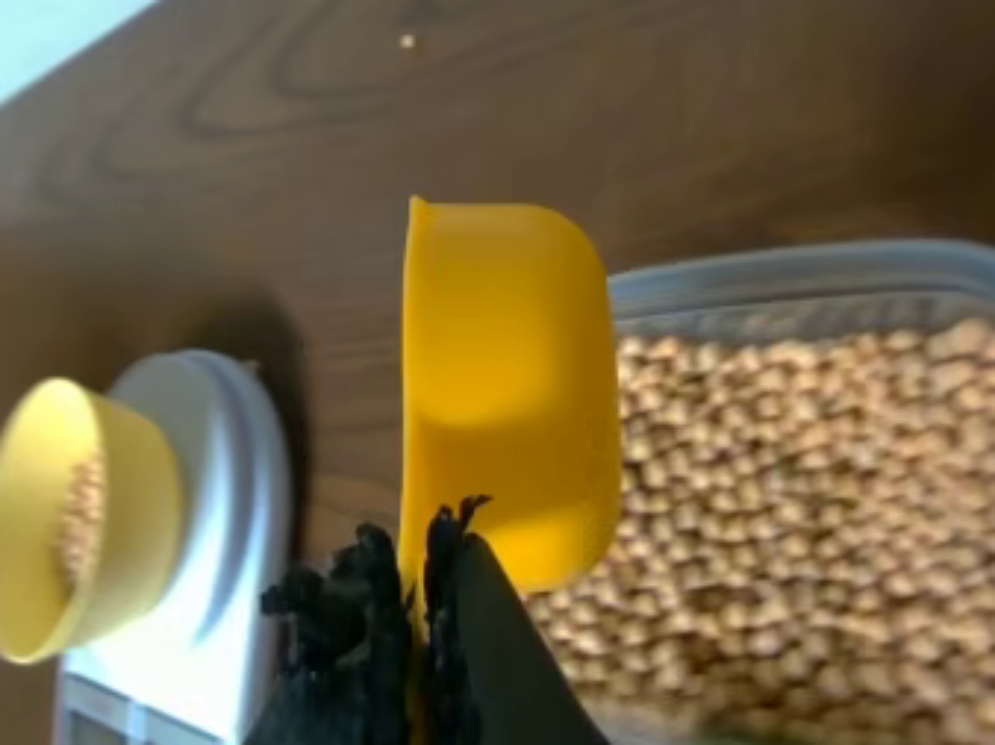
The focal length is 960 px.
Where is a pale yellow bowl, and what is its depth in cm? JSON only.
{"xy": [30, 469], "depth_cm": 46.0}
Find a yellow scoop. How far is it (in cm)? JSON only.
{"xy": [507, 360], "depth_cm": 13.0}
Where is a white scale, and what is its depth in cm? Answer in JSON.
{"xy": [163, 690], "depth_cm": 41.9}
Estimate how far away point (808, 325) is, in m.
0.220
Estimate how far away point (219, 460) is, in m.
0.401
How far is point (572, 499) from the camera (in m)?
0.131
